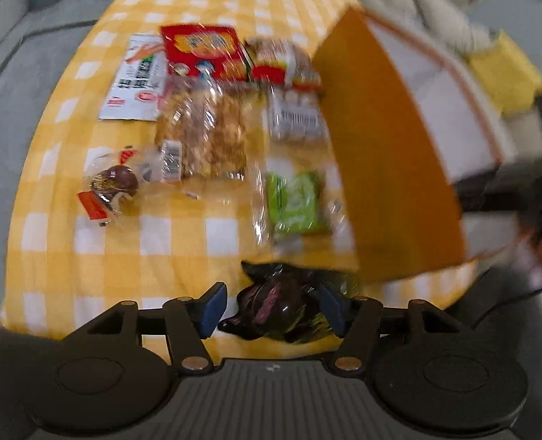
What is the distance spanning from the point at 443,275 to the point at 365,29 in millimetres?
301

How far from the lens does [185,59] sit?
0.211 meters

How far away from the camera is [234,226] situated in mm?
201

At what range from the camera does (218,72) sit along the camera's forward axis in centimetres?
21.8

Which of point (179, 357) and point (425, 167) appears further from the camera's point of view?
point (425, 167)

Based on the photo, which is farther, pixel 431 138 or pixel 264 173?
pixel 264 173

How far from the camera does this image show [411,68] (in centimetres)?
31.4

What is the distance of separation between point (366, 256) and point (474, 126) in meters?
0.276

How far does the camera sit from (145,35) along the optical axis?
0.235m

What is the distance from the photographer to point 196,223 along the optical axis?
0.629ft

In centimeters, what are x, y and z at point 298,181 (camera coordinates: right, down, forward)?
(2.1, -2.9, 19.7)

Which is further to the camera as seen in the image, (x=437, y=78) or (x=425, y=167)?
(x=437, y=78)

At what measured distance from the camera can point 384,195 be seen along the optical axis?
0.680 feet

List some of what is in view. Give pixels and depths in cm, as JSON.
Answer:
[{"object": "dark shiny snack packet", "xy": [275, 306], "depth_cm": 12.9}, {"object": "yellow checked cloth", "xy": [107, 236], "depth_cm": 16.4}, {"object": "white sachet", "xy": [138, 83], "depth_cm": 20.5}, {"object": "red bag", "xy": [205, 51], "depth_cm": 21.8}, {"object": "orange box", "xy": [387, 139], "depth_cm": 20.1}, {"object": "green packet", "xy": [296, 202], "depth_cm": 19.4}]

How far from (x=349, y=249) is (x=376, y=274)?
0.035 m

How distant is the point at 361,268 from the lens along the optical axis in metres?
0.232

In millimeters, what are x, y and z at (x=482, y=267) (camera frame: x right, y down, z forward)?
(349, 76, 318)

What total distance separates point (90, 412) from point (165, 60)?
0.289m
